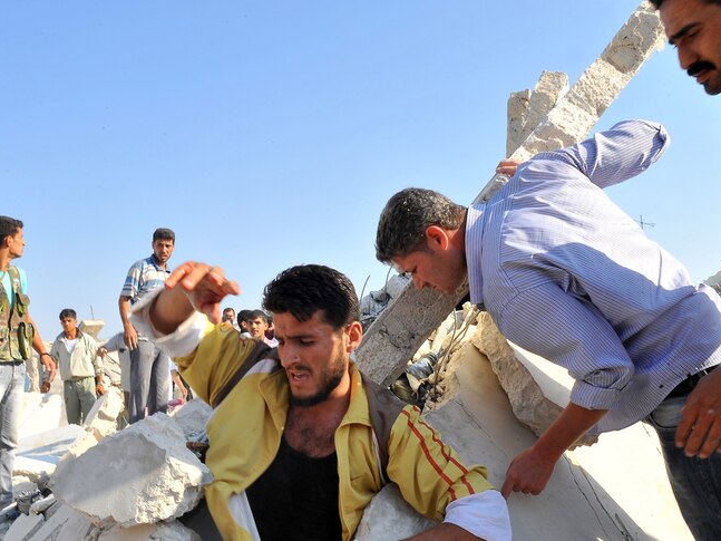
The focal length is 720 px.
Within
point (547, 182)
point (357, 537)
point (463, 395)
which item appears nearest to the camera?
point (357, 537)

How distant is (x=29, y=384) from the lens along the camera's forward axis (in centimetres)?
1697

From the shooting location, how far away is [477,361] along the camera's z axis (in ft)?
13.2

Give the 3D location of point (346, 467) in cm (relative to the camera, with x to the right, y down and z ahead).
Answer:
(-5, 64, 235)

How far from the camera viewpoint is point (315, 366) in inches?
98.5

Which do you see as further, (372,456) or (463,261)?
(463,261)

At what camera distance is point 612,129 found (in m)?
3.01

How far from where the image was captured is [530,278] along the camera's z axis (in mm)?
2404

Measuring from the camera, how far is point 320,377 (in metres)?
2.52

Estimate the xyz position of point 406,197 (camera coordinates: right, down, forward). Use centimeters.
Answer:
(18, -28, 283)

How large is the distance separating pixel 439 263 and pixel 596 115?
6.26 ft

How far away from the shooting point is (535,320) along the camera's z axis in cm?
239

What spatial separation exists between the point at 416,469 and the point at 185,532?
76cm

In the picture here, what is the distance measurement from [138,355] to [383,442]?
435 cm

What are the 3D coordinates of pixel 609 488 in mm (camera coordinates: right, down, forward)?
(1220, 1068, 3483)

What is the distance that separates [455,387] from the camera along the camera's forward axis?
374 centimetres

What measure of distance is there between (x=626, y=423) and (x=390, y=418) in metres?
0.92

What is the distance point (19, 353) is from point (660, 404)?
14.0 feet

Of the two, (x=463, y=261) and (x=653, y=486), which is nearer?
(x=463, y=261)

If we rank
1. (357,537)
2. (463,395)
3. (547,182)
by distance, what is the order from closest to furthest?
(357,537), (547,182), (463,395)

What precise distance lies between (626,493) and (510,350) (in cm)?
91

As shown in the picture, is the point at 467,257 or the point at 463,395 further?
the point at 463,395

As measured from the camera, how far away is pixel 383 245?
2875 mm
